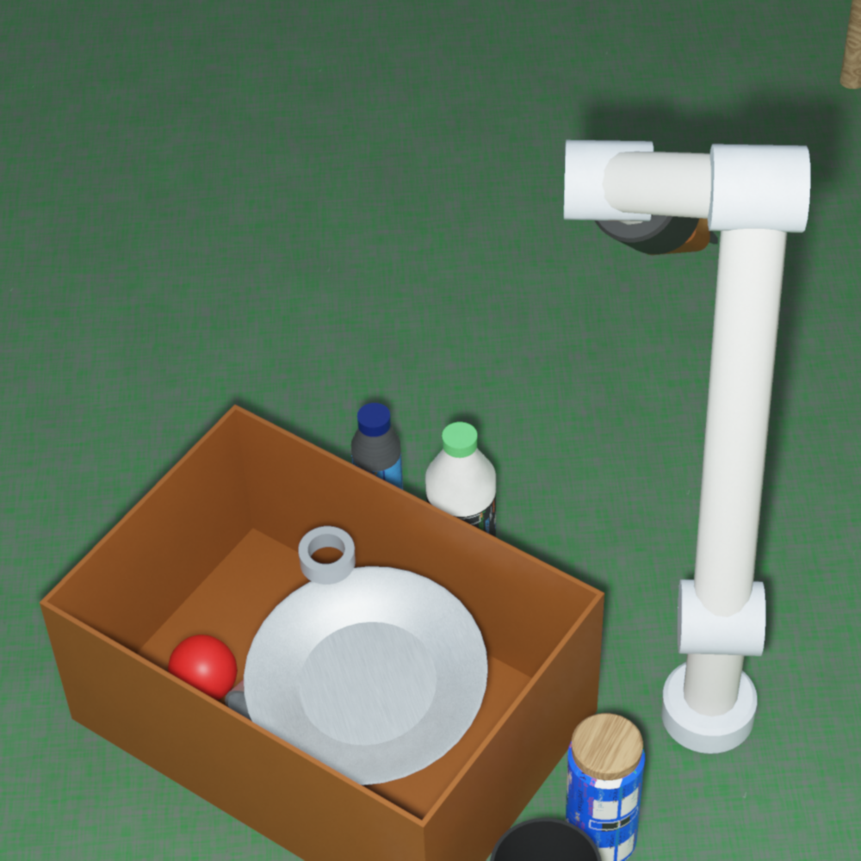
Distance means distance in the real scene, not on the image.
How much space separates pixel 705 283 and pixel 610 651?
0.481 metres

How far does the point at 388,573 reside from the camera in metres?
1.770

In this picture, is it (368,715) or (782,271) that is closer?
(782,271)

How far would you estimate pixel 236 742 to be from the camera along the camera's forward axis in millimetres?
1643

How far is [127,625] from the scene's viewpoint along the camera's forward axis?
1825mm

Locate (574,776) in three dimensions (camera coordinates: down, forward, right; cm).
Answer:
(27.1, 162.2, 11.3)

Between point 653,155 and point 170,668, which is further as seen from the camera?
point 170,668

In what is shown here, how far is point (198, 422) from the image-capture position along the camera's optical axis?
204.6cm

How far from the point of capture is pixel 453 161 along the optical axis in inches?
90.28

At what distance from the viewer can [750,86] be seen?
2365 mm

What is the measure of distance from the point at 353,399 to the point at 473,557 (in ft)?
1.159

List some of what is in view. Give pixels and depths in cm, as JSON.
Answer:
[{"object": "jar", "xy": [606, 783], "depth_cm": 160.9}, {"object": "plate", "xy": [368, 672], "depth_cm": 173.6}]

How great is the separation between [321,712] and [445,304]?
1.875 ft

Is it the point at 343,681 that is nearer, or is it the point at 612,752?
the point at 612,752

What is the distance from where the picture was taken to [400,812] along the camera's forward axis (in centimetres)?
155.2

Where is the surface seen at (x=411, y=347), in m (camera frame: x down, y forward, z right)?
(-0.084, 2.106, -0.019)

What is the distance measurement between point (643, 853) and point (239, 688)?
1.191 feet

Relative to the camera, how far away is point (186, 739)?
1.697 metres
